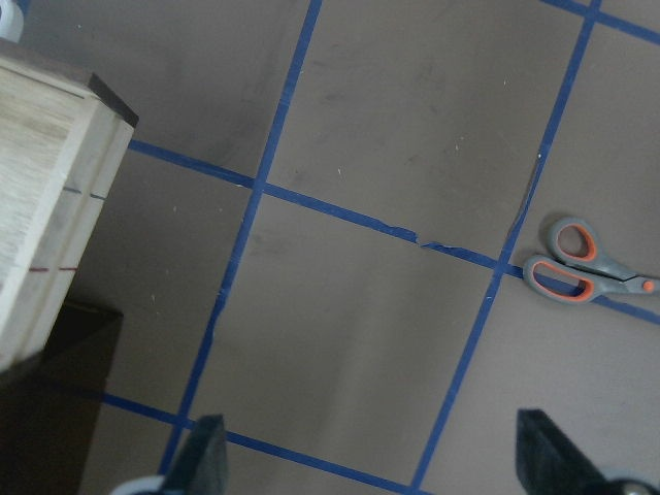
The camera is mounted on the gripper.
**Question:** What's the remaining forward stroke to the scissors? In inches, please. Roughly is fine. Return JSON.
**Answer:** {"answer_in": 11}

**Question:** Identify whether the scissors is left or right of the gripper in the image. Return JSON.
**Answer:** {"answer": "right"}

